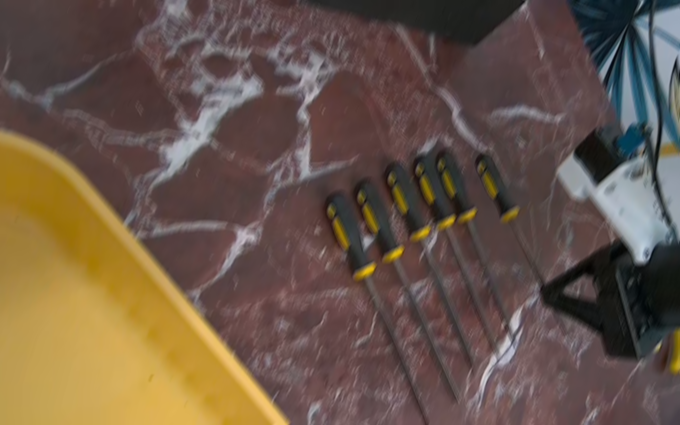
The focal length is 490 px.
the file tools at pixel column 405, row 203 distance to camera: 39.6 centimeters
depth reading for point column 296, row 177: 37.4 centimeters
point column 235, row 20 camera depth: 39.6 centimeters
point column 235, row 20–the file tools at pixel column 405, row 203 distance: 18.4 centimeters
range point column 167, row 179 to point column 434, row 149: 22.9 centimeters
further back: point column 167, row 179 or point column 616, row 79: point column 616, row 79
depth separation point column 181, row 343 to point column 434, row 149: 17.9 centimeters
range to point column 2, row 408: 25.8 centimeters
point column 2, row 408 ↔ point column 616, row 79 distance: 74.9 centimeters
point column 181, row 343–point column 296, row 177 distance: 14.6 centimeters
